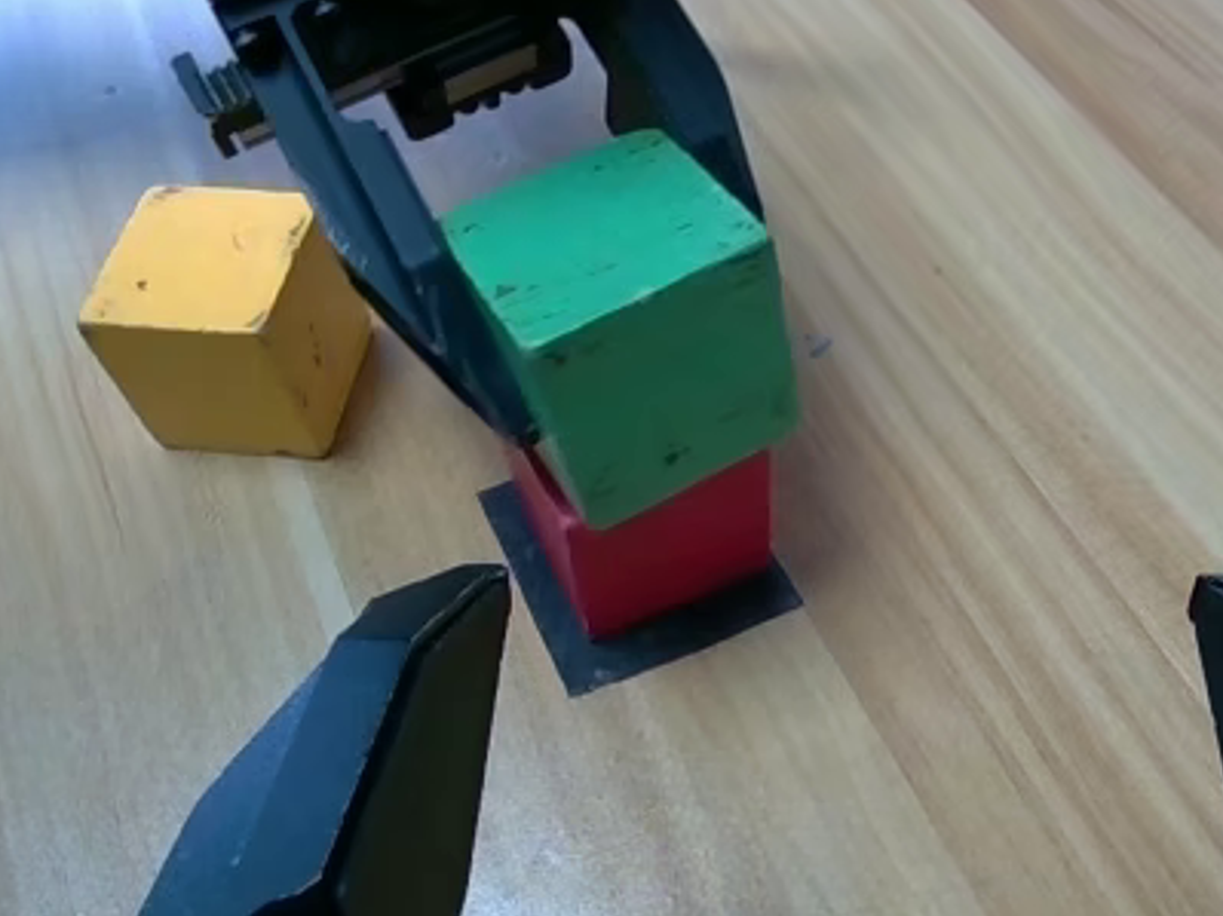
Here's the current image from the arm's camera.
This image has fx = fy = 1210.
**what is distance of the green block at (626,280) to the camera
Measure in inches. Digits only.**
6.8

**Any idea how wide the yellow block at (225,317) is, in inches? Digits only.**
2.3

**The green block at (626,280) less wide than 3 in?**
Yes.

